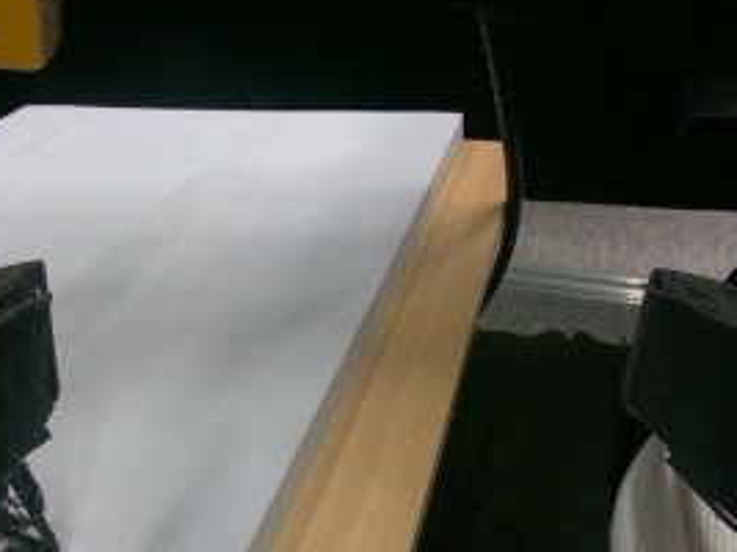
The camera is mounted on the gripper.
7 in — is the surface at column 20, row 415 closer than that to the camera?
(A) No
(B) Yes
Answer: B
How far does the camera sit from the surface at column 694, row 318?
(A) 3.4 in
(B) 1.7 in
Answer: A
Depth to the surface at column 669, row 420, please.
(A) 1.7 in
(B) 3.5 in
Answer: B
Distance, the surface at column 669, row 420 to the surface at column 20, row 415?
(A) 1.9 in
(B) 3.6 in
Answer: B
From the camera, how far is the surface at column 23, row 401?
(A) 3.1 in
(B) 1.8 in
(C) 1.1 in
Answer: A
Quick one: depth of the surface at column 37, row 354?
(A) 7.5 in
(B) 11.5 in
(C) 4.9 in
(D) 3.2 in
Answer: D
what depth is the surface at column 735, row 327 at
(A) 6.6 in
(B) 14.0 in
(C) 1.5 in
(D) 3.1 in
Answer: D
What's the straight distance from the surface at column 735, row 327 over to the surface at column 23, row 401?
(A) 2.3 in
(B) 3.7 in
(C) 5.8 in
(D) 1.5 in
Answer: B
